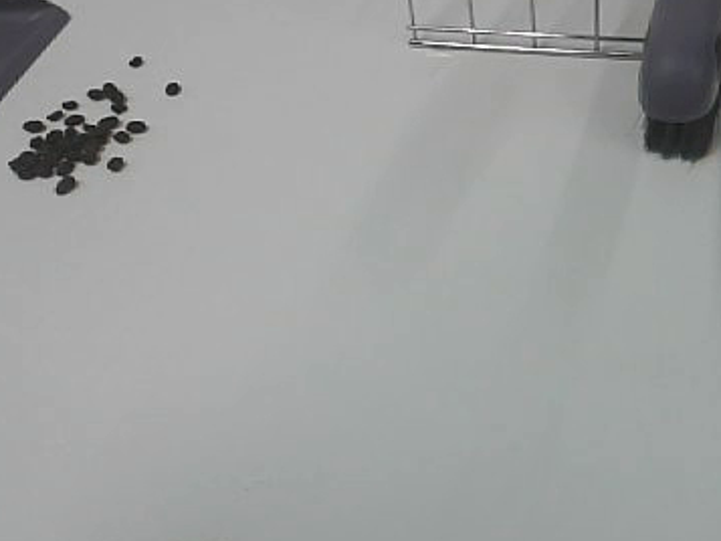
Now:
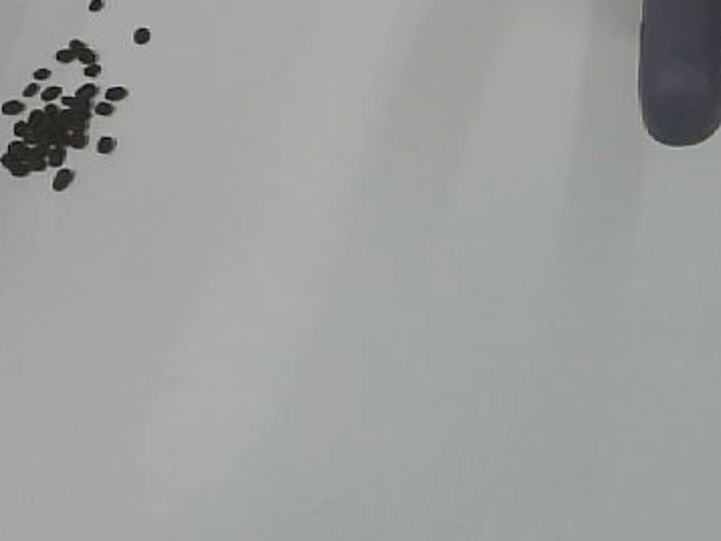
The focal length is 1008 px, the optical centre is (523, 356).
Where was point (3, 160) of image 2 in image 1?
[11, 164]
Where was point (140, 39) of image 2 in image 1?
[171, 91]
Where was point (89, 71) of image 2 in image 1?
[116, 108]
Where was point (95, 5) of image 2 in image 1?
[136, 61]
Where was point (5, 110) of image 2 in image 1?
[26, 127]
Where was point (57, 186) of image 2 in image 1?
[60, 191]
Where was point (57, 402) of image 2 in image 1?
[5, 367]
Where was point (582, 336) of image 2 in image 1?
[546, 362]
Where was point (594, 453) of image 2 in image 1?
[544, 461]
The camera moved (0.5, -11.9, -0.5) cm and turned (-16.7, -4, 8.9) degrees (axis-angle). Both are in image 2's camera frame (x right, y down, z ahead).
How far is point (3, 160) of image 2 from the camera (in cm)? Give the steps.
Match in image 1: (11, 164)
Lens distortion: small
Corrected for the turn = (11, 164) rotated by (16.7, 4, -8.9) degrees = (7, -68)
Parallax in y = -68 − 160 = -228 px
Pixels from centre = -68 − 356 = -424 px
Depth = (focal length × move down − pixels from centre × move ahead) ÷ parallax = (1008 × (-11.9) − (-424) × (-0.5)) ÷ (-228) = (-11995.2 − 212) ÷ (-228) = -12207.2 ÷ (-228) = 53.5 cm
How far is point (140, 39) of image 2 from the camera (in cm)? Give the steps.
Match in image 1: (171, 91)
Lens distortion: small
Corrected for the turn = (171, 91) rotated by (16.7, 4, -8.9) degrees = (147, -185)
Parallax in y = -185 − 39 = -224 px
Pixels from centre = -185 − 356 = -541 px
Depth = (focal length × move down − pixels from centre × move ahead) ÷ parallax = (1008 × (-11.9) − (-541) × (-0.5)) ÷ (-224) = (-11995.2 − 270.5) ÷ (-224) = -12265.7 ÷ (-224) = 54.8 cm
